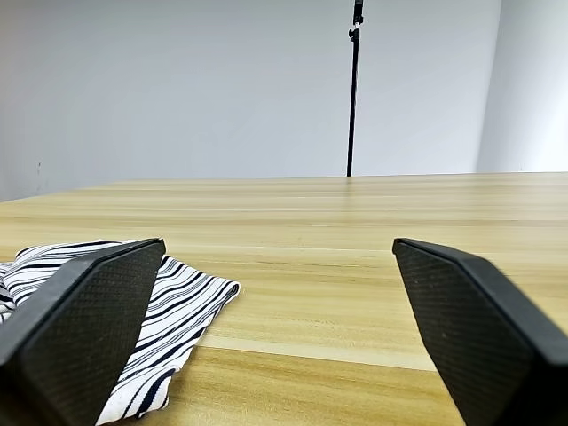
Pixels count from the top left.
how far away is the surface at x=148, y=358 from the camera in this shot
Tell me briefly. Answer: The surface at x=148, y=358 sits 16.0 cm from the camera.
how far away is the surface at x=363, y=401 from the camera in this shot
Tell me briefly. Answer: The surface at x=363, y=401 sits 13.6 cm from the camera.
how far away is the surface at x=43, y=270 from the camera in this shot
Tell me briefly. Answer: The surface at x=43, y=270 sits 25.0 cm from the camera.
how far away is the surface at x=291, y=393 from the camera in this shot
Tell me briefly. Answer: The surface at x=291, y=393 sits 14.1 cm from the camera.
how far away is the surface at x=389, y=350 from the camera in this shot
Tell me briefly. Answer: The surface at x=389, y=350 sits 16.5 cm from the camera.
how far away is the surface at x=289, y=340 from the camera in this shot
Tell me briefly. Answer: The surface at x=289, y=340 sits 17.6 cm from the camera.
